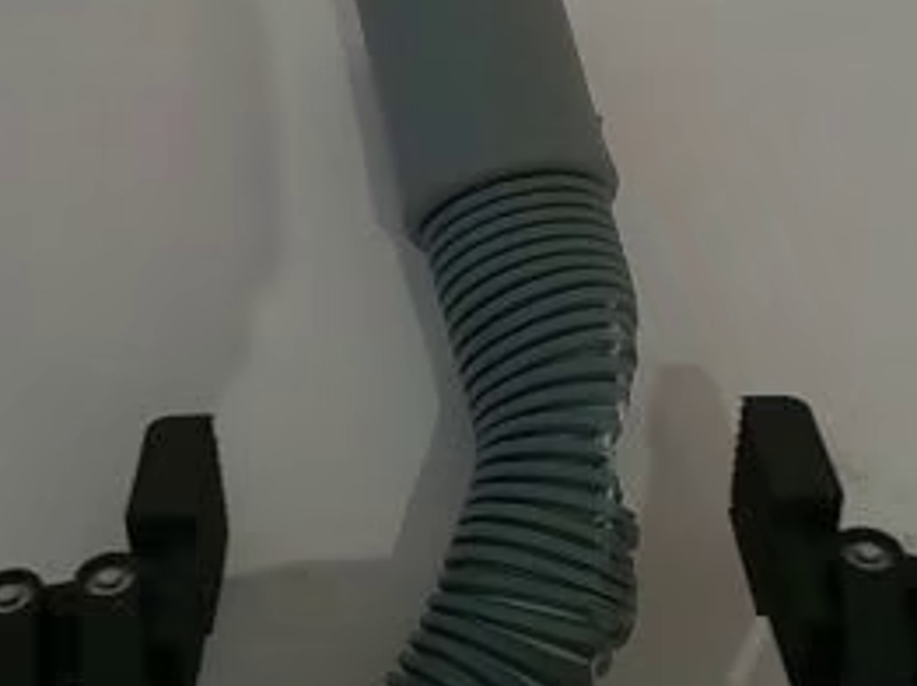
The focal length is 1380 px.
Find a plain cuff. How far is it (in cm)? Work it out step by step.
Location: (474, 54)
Edges: (373, 85), (575, 39)
Apparent size = √((575 − 373)² + (85 − 39)²) = 207 px
True size ≈ 2.8 cm
Distance from the camera = focal length × true size / apparent size = 1380 × 2.8 / 207 = 18.7 cm
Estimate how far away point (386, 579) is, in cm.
18.4
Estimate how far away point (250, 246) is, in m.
0.201
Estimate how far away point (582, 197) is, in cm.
17.7
